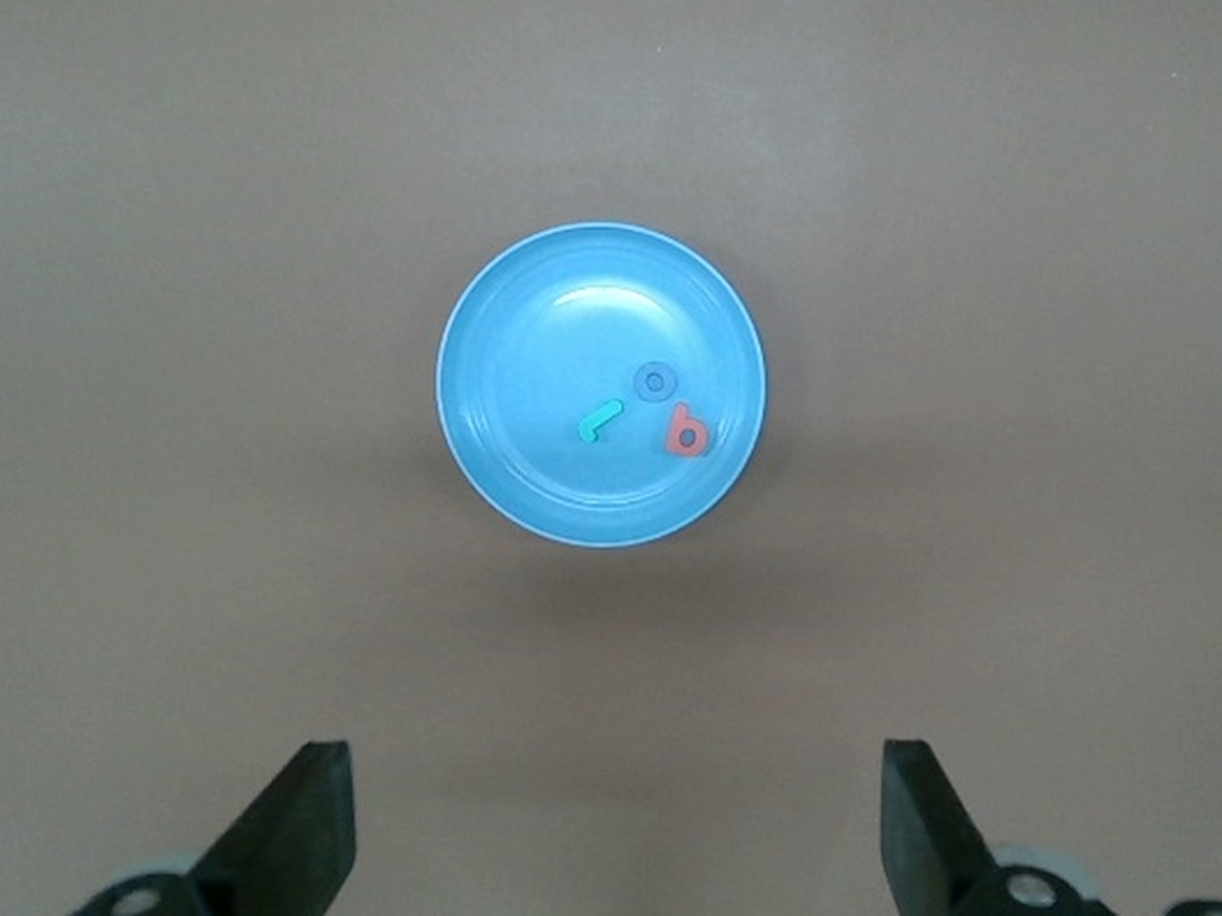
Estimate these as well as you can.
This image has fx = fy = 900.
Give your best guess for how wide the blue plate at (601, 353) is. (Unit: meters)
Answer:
0.197
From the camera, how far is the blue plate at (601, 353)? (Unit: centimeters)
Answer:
55.6
